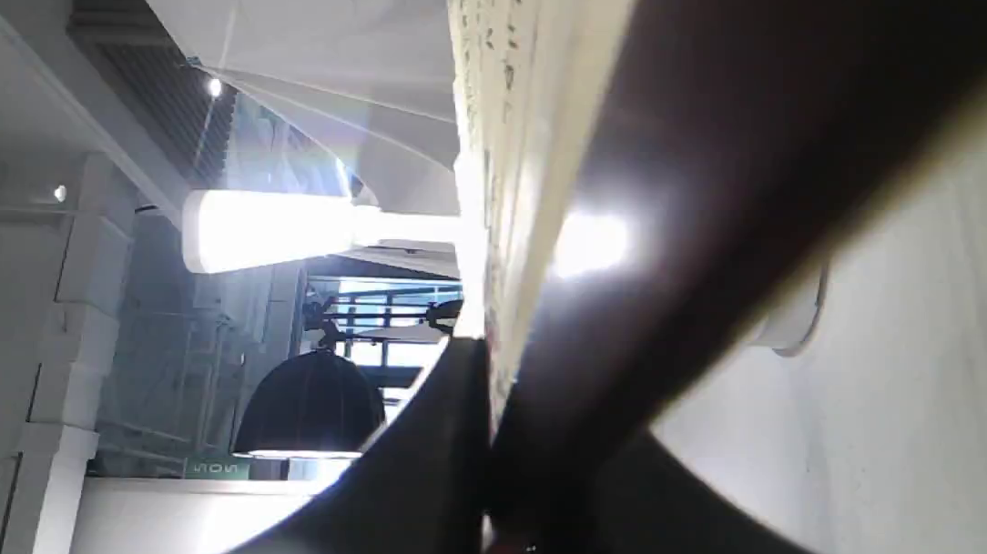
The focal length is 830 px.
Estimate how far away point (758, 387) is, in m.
0.633
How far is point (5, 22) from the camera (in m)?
3.350
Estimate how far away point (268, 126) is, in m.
5.886
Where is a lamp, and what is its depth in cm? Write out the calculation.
Pixel: (313, 413)
Endpoints: (247, 405), (381, 401)
Size in pixels = √((381 − 247)² + (405 − 401)²) = 134 px
Actual size ≈ 56.8 cm
Distance = focal length × actual size ÷ size in pixels = 830 × 56.8 ÷ 134 = 351.8 cm
